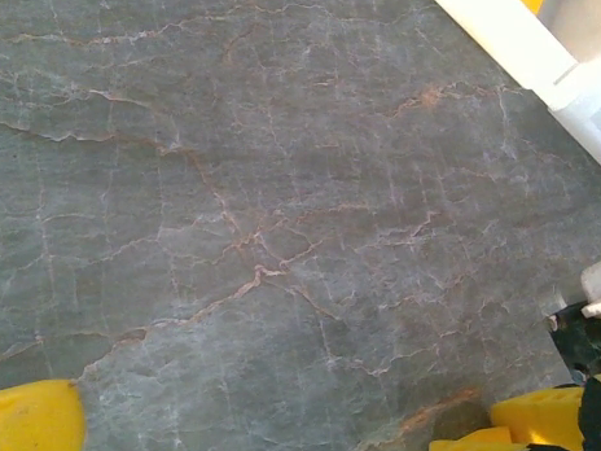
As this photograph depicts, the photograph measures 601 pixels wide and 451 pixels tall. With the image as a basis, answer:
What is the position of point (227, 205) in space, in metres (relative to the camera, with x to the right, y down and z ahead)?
(-0.032, -0.009, 0.229)

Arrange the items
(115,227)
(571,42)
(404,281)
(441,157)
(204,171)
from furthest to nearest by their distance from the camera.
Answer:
(571,42)
(441,157)
(404,281)
(204,171)
(115,227)

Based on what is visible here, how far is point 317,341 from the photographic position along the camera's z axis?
0.235 meters

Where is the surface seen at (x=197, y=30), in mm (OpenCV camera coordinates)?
(-49, -92, 241)

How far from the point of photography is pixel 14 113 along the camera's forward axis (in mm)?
199

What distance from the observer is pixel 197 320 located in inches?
8.40

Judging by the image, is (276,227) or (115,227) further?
(276,227)

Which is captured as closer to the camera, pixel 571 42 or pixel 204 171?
pixel 204 171

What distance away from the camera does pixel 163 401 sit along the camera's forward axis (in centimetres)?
20.1

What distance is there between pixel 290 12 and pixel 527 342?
0.229 m

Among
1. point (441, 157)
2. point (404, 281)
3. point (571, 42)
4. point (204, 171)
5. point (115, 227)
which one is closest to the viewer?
point (115, 227)

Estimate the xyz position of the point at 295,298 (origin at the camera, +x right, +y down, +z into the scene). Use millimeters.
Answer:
(-2, 33, 235)

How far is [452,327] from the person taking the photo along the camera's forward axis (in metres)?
0.271

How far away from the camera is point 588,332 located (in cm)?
16.9

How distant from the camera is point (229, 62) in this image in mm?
244

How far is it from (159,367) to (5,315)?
58 mm

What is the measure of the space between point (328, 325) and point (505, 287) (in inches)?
4.76

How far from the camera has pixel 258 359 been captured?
22.1cm

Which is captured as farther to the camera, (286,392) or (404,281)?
(404,281)

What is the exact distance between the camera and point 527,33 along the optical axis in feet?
0.943

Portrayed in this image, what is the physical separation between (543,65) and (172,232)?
23.5cm

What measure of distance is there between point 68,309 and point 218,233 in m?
0.066

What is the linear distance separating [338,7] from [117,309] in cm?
19.8
